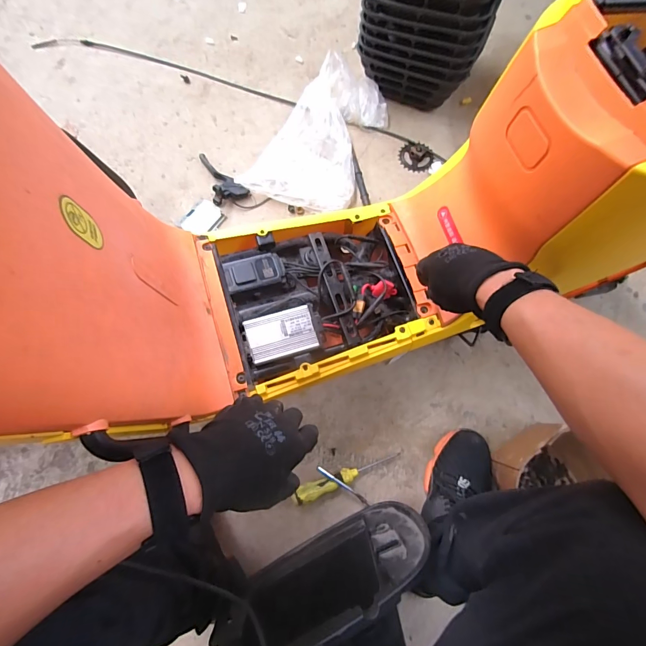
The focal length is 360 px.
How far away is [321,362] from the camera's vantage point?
533mm

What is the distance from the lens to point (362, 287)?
0.60m

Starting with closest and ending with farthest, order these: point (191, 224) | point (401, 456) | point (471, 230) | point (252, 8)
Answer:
1. point (471, 230)
2. point (401, 456)
3. point (191, 224)
4. point (252, 8)

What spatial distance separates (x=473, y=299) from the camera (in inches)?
13.86

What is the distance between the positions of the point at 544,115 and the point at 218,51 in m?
0.95

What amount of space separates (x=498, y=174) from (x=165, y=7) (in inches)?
44.43

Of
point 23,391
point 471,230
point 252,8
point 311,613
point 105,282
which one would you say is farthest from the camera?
point 252,8

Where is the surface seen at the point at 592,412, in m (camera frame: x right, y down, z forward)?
(0.173, 0.057, 0.234)

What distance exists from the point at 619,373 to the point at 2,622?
1.192 feet

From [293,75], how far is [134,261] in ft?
2.80

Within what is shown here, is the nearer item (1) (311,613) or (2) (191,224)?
(1) (311,613)

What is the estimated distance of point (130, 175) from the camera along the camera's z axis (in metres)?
0.85

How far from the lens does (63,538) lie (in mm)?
199

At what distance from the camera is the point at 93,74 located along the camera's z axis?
939 millimetres

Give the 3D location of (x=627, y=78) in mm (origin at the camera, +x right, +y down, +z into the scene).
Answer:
(272, -219, 326)

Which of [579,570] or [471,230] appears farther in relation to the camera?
[471,230]

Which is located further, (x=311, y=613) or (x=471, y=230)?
(x=311, y=613)

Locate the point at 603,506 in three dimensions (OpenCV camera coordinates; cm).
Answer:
(18.5, 12.1, 24.0)

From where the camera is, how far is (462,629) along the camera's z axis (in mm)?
319

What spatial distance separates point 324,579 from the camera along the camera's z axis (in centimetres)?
58.6

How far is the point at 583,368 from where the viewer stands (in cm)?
24.6

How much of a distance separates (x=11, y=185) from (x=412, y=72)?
865 millimetres

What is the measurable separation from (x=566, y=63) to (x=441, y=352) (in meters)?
0.51
